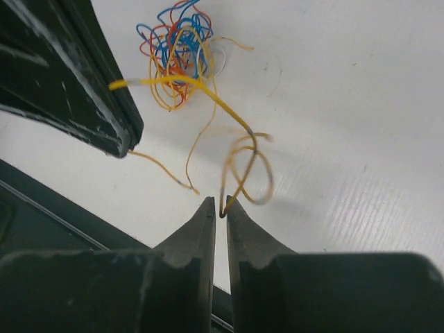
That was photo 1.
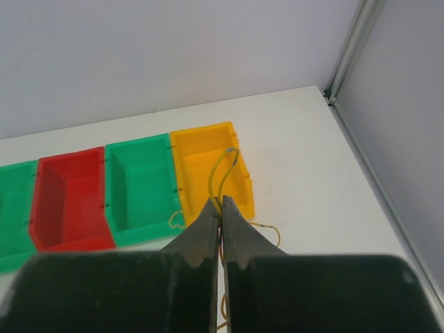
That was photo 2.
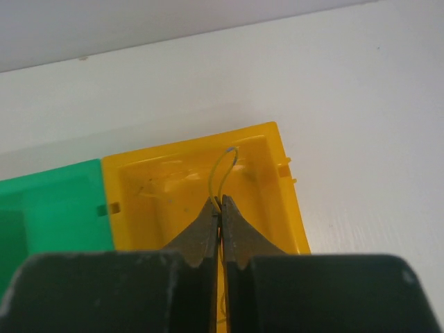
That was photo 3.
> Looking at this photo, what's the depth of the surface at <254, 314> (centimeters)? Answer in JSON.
{"value_cm": 3.4}
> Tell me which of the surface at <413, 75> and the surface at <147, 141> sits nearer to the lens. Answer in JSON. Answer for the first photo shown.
{"value": "surface at <413, 75>"}
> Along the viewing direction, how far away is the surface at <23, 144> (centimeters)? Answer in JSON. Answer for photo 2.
{"value_cm": 61.1}
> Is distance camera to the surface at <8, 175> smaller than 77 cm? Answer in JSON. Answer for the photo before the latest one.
{"value": true}
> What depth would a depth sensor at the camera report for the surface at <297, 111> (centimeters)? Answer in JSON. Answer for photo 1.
{"value_cm": 27.4}
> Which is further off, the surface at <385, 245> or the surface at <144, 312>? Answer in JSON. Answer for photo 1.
{"value": "surface at <385, 245>"}
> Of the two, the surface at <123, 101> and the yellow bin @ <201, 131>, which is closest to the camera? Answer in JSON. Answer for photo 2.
{"value": "yellow bin @ <201, 131>"}
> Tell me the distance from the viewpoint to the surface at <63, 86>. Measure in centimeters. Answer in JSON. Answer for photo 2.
{"value_cm": 54.0}
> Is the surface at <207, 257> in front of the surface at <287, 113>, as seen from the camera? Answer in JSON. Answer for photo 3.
{"value": true}
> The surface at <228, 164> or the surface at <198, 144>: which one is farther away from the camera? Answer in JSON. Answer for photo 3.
{"value": "surface at <228, 164>"}
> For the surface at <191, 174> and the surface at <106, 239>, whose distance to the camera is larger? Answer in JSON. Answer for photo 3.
{"value": "surface at <191, 174>"}
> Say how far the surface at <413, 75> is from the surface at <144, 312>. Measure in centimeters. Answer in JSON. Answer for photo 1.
{"value_cm": 29.6}
